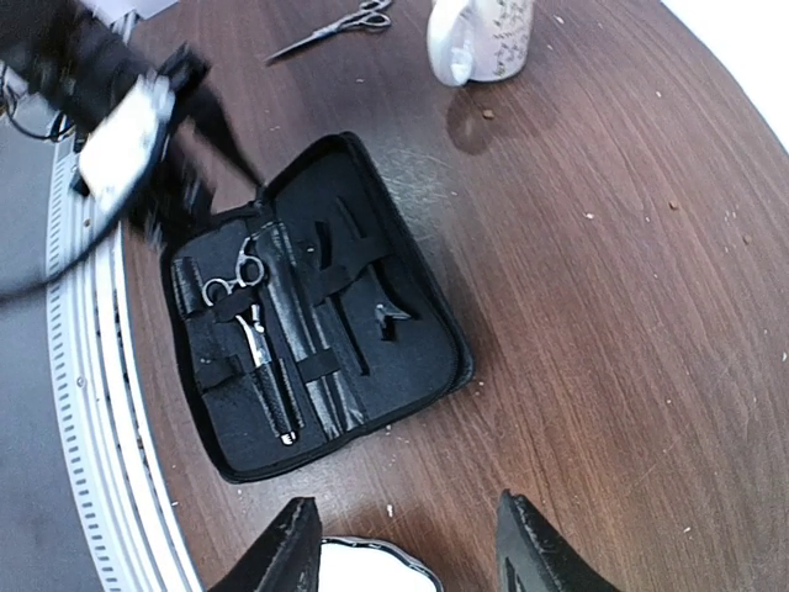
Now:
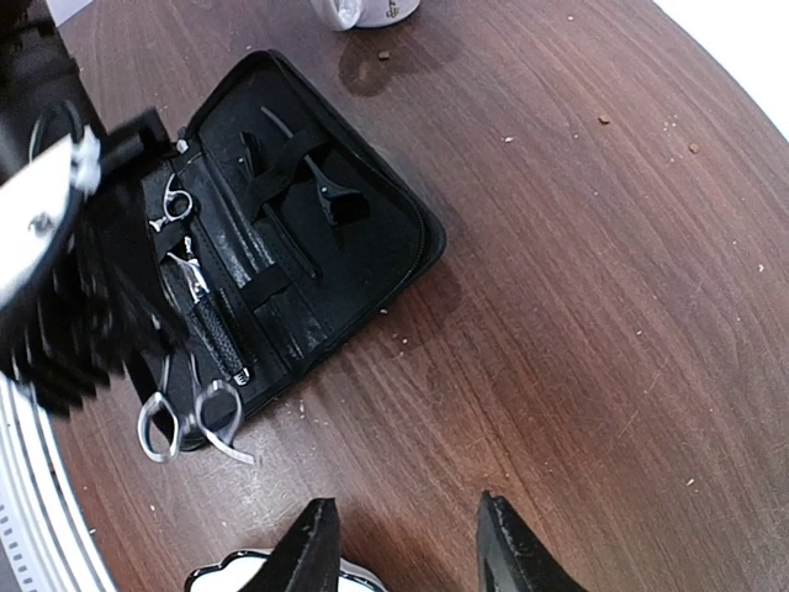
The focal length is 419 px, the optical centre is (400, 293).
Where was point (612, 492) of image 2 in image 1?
[622, 527]
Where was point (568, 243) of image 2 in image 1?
[625, 318]
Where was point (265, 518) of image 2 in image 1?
[343, 512]
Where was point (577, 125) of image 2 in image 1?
[650, 208]
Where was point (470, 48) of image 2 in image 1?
[566, 117]
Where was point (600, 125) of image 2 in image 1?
[670, 210]
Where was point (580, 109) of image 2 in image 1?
[654, 192]
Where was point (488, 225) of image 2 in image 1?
[563, 294]
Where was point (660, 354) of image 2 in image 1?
[682, 421]
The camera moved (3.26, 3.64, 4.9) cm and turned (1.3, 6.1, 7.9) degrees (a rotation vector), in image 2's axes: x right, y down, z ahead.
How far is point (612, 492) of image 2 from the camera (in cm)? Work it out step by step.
In image 1: (622, 527)
Lens distortion: too large to triangulate
Estimated depth ≈ 21.0 cm
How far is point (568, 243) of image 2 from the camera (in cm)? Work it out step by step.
In image 1: (625, 318)
Lens distortion: too large to triangulate
Estimated depth ≈ 25.4 cm
